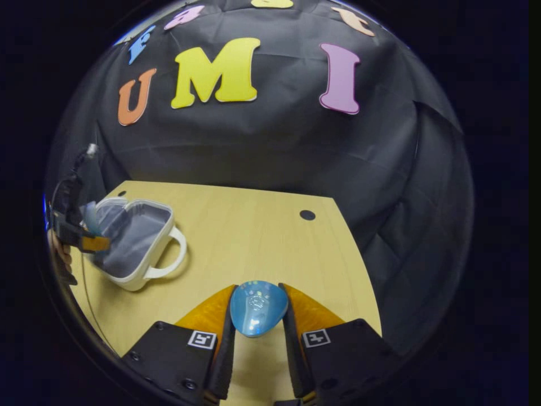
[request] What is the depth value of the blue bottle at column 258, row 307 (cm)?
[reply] About 9.1 centimeters.
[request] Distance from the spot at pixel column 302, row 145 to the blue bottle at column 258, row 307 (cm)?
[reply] About 57.7 centimeters.
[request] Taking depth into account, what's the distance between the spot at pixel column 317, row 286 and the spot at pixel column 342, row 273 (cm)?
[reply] About 8.2 centimeters.
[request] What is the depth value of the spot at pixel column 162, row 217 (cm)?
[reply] About 45.0 centimeters.
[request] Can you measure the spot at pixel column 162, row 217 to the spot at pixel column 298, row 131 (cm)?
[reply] About 53.1 centimeters.
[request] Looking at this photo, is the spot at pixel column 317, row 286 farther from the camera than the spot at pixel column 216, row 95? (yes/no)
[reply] No.
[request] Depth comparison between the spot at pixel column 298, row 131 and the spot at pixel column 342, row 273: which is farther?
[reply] The spot at pixel column 298, row 131.
